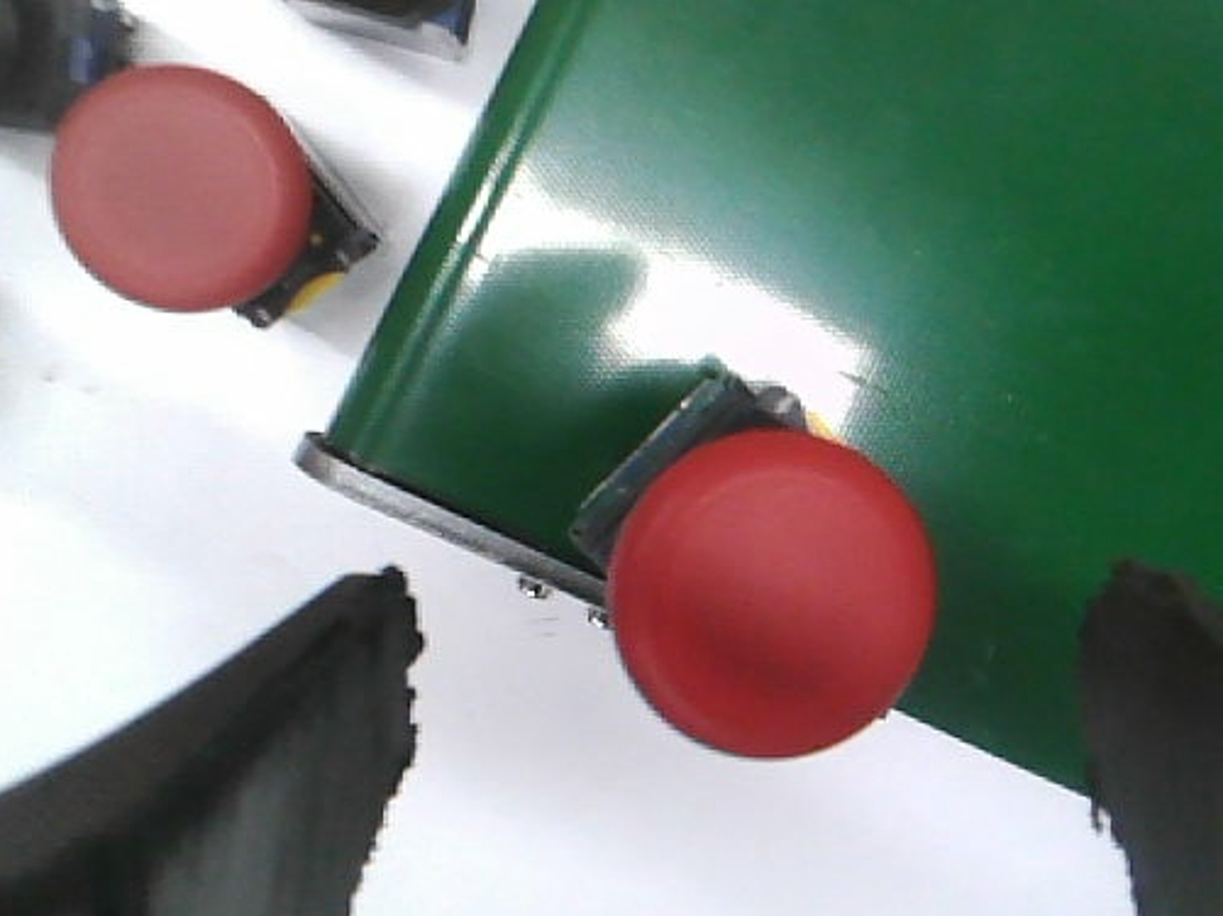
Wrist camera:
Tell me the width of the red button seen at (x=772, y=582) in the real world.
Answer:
4.1 centimetres
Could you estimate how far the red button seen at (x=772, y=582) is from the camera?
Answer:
14.7 centimetres
